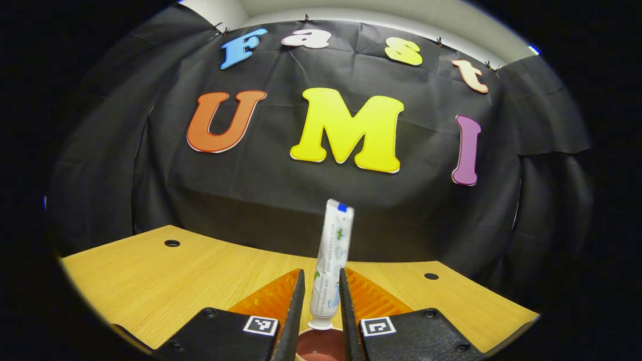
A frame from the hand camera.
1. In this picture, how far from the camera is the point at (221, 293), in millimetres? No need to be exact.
246 mm
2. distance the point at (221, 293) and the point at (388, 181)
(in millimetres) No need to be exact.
518 mm
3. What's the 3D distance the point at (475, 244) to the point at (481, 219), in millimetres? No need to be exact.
110 mm
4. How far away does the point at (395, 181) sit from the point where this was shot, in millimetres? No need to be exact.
506 mm
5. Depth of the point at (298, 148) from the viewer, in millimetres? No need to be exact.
512 mm
